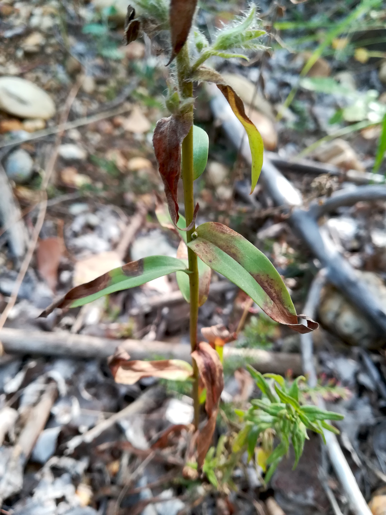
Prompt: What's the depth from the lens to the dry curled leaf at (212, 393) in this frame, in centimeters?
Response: Around 16.3 centimeters.

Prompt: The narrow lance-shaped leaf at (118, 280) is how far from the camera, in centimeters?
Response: About 15.7 centimeters.

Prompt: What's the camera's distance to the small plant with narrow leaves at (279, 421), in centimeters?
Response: Its depth is about 17.3 centimeters.

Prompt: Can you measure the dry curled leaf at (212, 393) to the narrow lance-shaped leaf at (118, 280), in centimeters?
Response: About 6.5 centimeters.

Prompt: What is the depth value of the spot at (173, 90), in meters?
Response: The depth is 0.117 meters.

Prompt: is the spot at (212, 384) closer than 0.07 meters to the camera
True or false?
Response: False.

